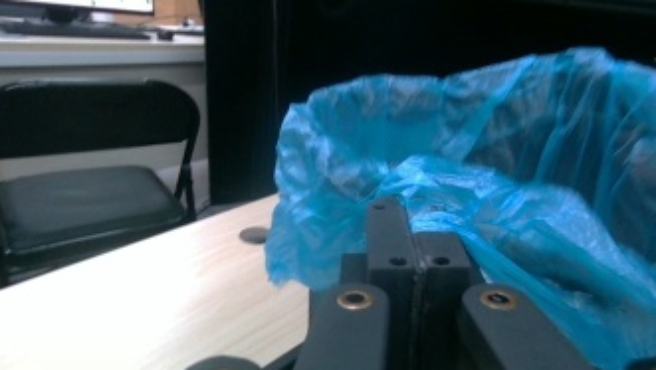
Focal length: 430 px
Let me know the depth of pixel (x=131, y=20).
It's roughly 1.93 metres from the lens.
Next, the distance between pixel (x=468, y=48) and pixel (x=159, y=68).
Looks like 1.14 metres.
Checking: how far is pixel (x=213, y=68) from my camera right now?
The depth is 1.61 metres.
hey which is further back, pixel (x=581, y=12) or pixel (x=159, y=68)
That's pixel (x=159, y=68).
